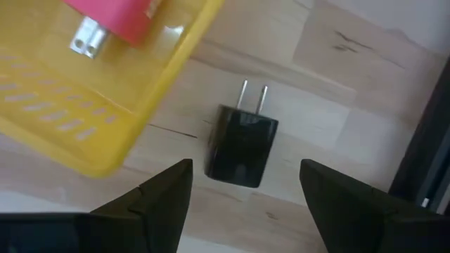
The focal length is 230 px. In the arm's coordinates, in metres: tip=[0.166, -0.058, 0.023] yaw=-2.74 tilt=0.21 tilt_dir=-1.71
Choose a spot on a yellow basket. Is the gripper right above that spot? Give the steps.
Yellow basket: pixel (84, 140)
Going straight down, the gripper lands at: (245, 162)
Error right in the image ≈ -0.070 m
Error up in the image ≈ 0.015 m
Image right, in the arm's axes = (cos(yaw), sin(yaw)) = (cos(-2.74), sin(-2.74)) = (-0.920, -0.391)
Image up, in the arm's axes = (-sin(yaw), cos(yaw)) = (0.391, -0.920)
Move = error right × image right + error up × image up = -0.070 × (-0.920, -0.391) + 0.015 × (0.391, -0.920) = (0.070, 0.014) m
New position = tip + move = (0.166, -0.058) + (0.070, 0.014) = (0.236, -0.044) m
Distance to move = √(0.070² + 0.014²) = 0.071 m
Lined up (within 0.02 m)? 0.071 ≥ 0.02, so no
